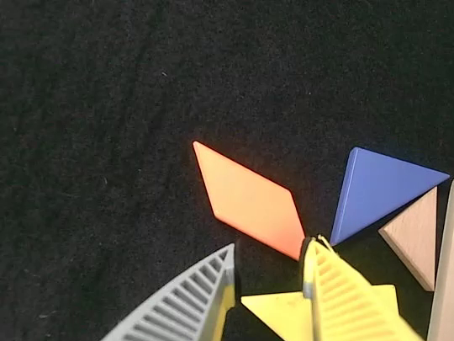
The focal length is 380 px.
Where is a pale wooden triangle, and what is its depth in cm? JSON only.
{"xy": [417, 236], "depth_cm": 17.3}
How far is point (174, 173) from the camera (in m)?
0.173
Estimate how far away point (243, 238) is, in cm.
17.0
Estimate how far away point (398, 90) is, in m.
0.192
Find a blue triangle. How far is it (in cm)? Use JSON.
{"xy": [378, 189], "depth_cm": 17.4}
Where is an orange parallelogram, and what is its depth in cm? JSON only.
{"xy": [252, 202], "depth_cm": 17.1}
